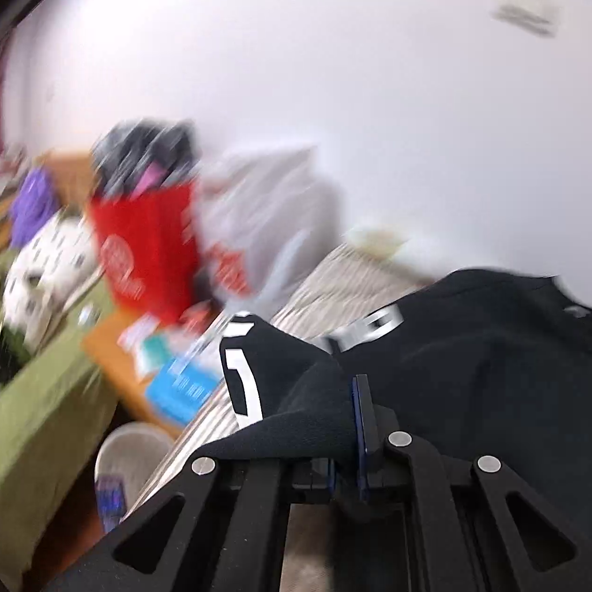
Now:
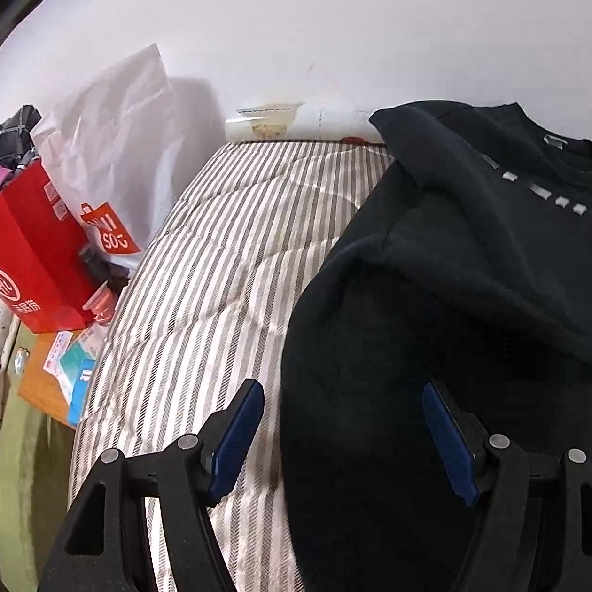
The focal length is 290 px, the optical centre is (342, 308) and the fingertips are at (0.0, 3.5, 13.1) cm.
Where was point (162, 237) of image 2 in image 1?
[290, 310]
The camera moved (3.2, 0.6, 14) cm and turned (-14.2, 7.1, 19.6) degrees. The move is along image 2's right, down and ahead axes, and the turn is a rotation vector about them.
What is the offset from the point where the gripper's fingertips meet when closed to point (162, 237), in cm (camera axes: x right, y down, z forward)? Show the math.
Match in image 1: (290, 310)
Lens distortion: too large to triangulate
Depth ≈ 20.2 cm
Right of the camera ≈ -15.1 cm
Down from the camera ≈ -6.0 cm
From the fingertips = (right, down, depth) − fingertips = (-15.1, -6.0, 20.2) − (0.0, 3.5, 13.1) = (-15.1, -9.5, 7.1) cm
Would closing now pinch that exact spot? no
